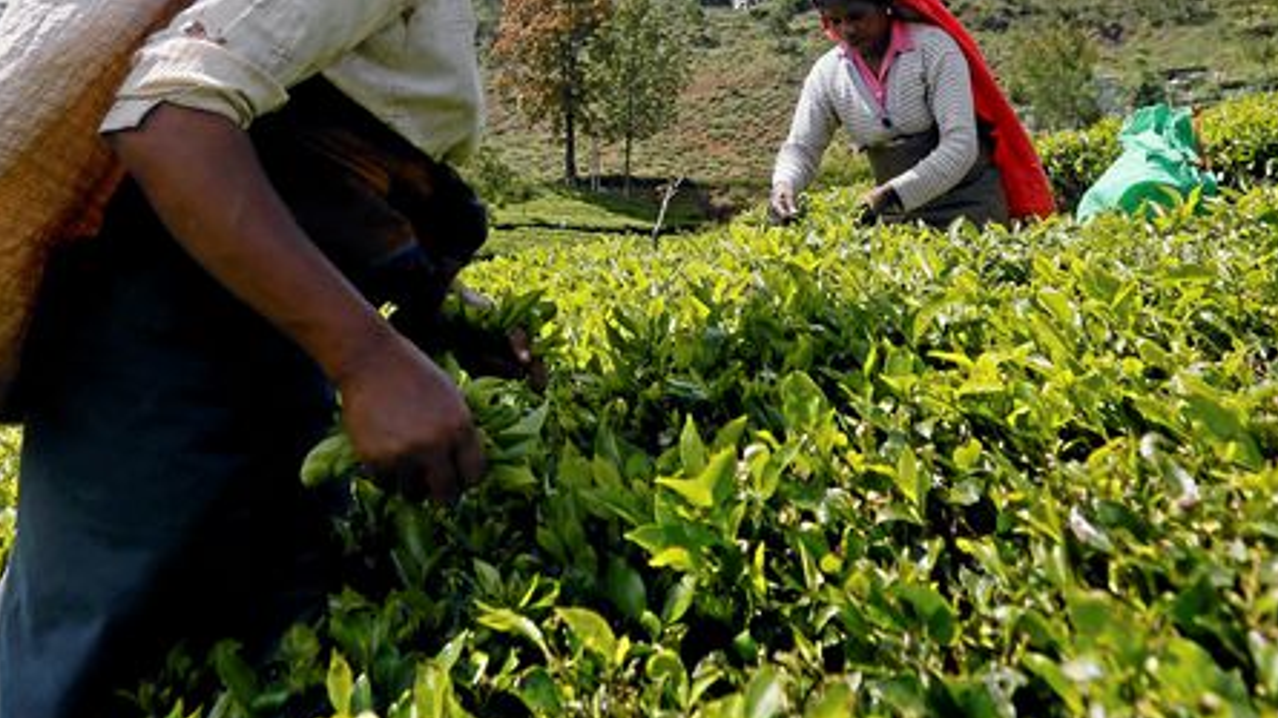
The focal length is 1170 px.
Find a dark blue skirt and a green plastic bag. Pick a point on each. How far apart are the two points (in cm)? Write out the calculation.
Dark blue skirt: pixel (150, 483), depth ≈ 114.3 cm
Green plastic bag: pixel (1150, 165), depth ≈ 291.7 cm
Difference in the image plane ≈ 176.9 cm
Depth difference = 291.7 − 114.3 = 177.4 cm
Straight-line distance = √(difference in the image plane² + depth difference²) = √(176.9² + 177.4²) = 250.5 cm
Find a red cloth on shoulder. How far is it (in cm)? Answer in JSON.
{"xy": [986, 93], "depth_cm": 278.6}
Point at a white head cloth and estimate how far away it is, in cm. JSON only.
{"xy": [90, 30], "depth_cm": 112.7}
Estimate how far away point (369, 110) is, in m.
1.196
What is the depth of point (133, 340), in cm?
116.4
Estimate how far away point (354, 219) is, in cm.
122.6
